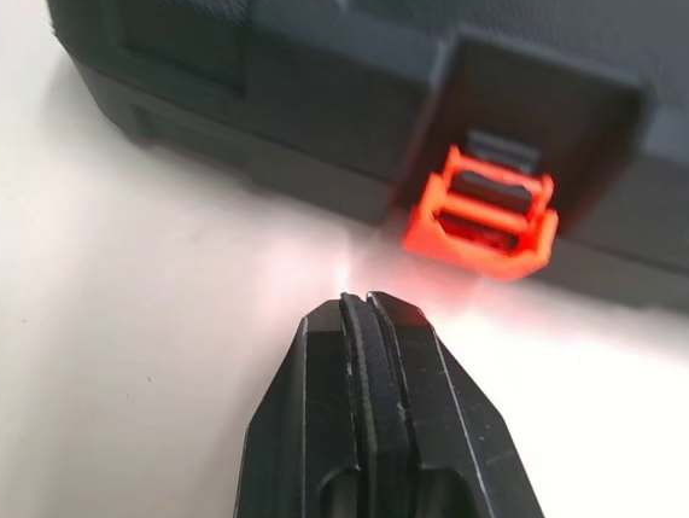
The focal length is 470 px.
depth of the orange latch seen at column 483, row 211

0.100 metres

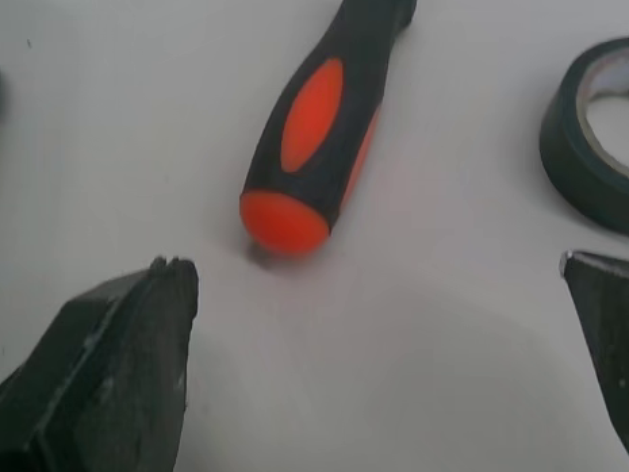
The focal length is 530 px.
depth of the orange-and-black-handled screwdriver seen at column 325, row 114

0.132 metres

